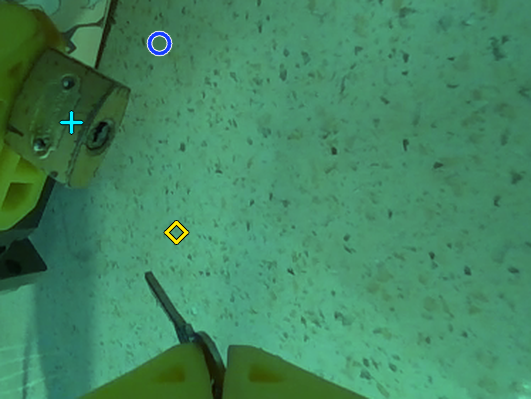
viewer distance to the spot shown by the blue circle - 20.4 cm
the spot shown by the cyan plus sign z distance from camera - 13.5 cm
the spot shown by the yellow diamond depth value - 21.6 cm
